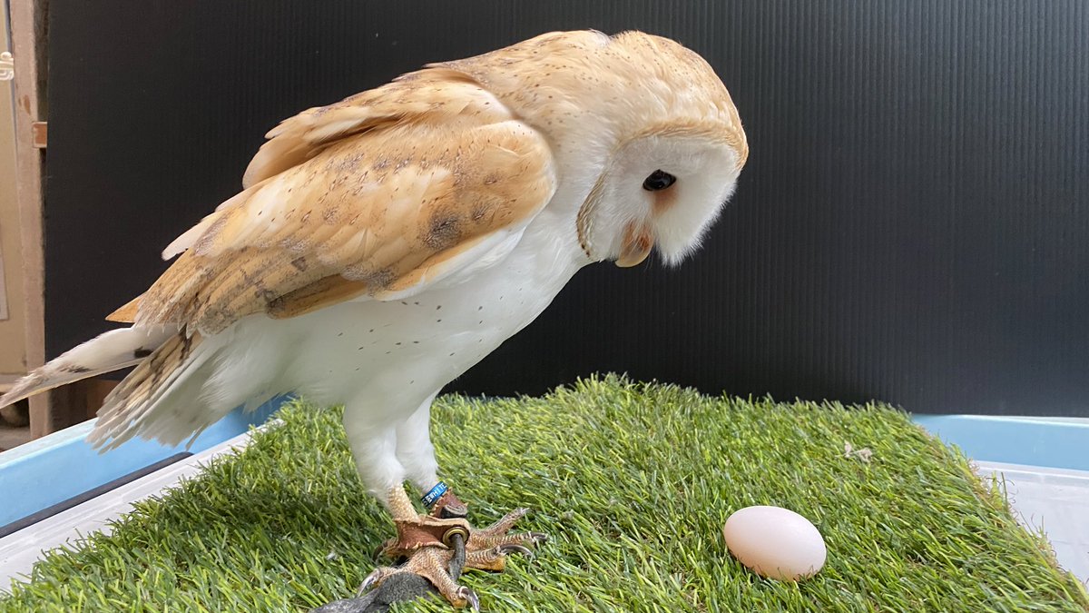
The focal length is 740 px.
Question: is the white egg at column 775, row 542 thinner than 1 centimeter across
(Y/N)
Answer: N.

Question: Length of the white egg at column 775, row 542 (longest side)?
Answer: 4.3 centimeters.

